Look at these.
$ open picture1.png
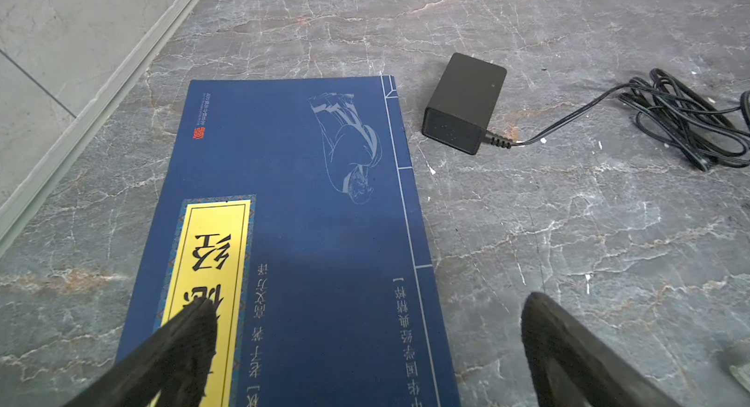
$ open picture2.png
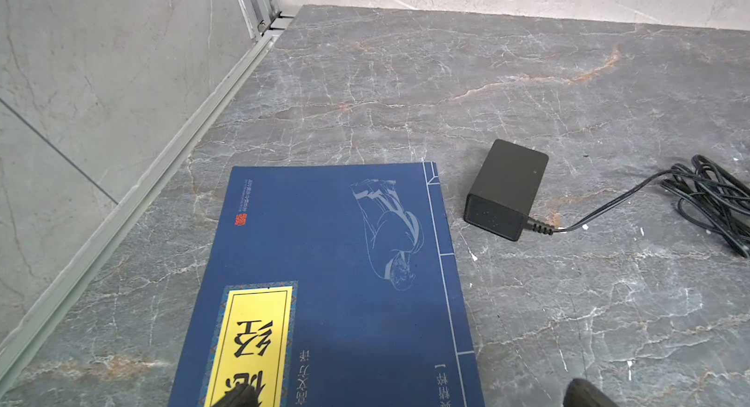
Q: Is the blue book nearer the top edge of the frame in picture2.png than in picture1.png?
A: No.
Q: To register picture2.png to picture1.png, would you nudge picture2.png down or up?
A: Up.
